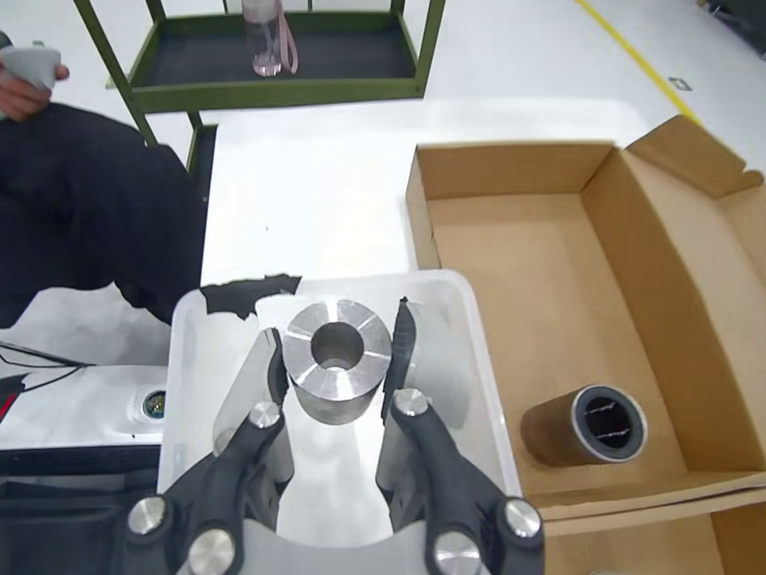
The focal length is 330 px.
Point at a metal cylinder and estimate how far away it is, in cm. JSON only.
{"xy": [336, 381], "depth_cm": 11.0}
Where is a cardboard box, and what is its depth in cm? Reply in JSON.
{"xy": [539, 269], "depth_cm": 32.6}
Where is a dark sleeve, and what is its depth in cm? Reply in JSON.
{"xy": [583, 428], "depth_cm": 20.1}
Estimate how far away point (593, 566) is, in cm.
22.7
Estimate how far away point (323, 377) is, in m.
0.111
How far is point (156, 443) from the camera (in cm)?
49.6
